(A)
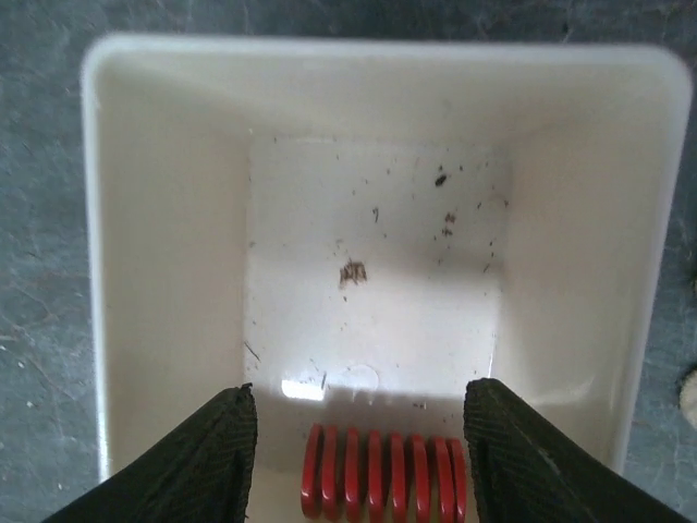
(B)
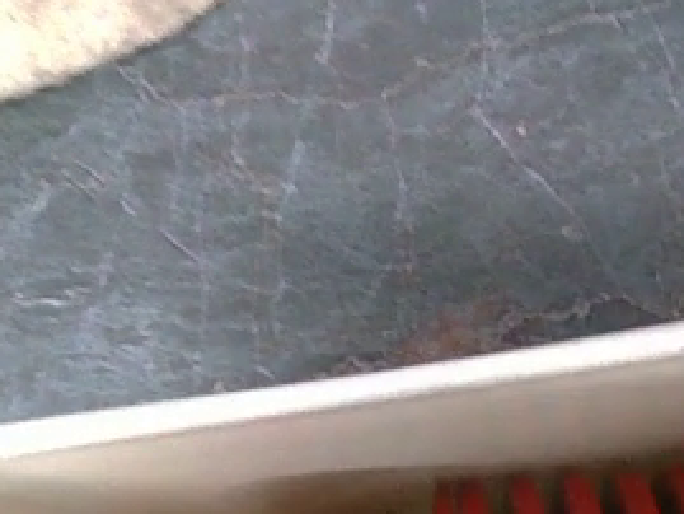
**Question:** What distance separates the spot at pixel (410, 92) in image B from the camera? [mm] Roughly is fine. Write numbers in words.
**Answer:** One hundred eighty millimetres

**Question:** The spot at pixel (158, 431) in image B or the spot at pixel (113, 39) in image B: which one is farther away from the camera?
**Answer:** The spot at pixel (113, 39) in image B

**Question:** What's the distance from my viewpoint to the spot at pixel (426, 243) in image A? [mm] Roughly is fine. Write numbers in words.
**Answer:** One hundred forty-eight millimetres

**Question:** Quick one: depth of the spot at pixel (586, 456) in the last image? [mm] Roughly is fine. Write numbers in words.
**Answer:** One hundred thirty-four millimetres

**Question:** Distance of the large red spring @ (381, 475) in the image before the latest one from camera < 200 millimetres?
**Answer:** Yes

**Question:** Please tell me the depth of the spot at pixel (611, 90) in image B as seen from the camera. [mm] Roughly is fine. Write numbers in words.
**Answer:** One hundred seventy-three millimetres

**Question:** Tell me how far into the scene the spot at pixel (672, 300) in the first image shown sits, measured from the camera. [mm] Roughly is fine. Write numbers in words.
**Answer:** One hundred forty-five millimetres

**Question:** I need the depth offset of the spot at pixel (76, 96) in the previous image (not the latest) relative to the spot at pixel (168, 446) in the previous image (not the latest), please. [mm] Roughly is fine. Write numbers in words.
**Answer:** Ninety millimetres

